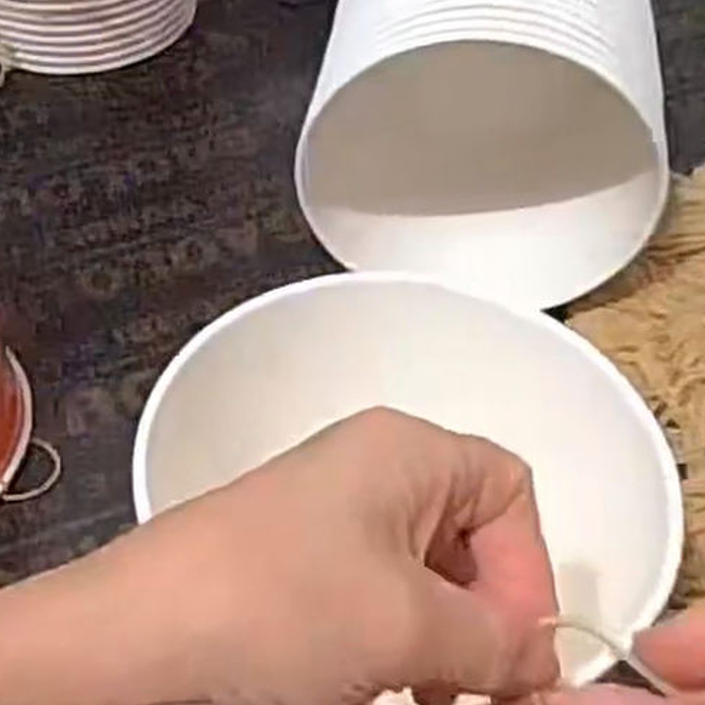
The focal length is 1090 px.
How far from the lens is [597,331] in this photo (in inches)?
21.62

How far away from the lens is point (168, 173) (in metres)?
0.631

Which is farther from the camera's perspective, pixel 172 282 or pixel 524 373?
pixel 172 282

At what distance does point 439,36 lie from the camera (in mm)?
492

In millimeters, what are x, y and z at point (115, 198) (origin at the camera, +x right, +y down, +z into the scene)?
(-137, -88, 612)

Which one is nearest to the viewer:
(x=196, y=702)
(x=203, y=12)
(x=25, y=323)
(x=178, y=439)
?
(x=196, y=702)

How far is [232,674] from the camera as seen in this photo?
0.769ft

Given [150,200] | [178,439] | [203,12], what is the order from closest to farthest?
[178,439], [150,200], [203,12]

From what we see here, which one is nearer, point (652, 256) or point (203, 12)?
point (652, 256)

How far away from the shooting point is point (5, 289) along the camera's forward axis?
543mm

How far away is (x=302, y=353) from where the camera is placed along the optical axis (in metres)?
0.369

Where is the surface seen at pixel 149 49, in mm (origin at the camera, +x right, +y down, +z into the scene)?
(-137, -204, 713)

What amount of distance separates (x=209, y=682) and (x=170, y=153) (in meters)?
0.458

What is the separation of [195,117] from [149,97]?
40mm

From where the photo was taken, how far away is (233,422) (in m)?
0.350

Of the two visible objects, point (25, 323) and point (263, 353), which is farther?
point (25, 323)

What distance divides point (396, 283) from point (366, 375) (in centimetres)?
4.1

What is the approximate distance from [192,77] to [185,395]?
0.396 metres

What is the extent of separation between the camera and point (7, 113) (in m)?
0.665

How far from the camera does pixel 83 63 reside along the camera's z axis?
694mm

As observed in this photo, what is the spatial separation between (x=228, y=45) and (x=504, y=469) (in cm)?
50.9

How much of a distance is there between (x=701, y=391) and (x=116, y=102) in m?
0.392

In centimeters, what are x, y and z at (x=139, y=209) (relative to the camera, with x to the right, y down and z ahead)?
(-12.2, -8.1, 60.9)
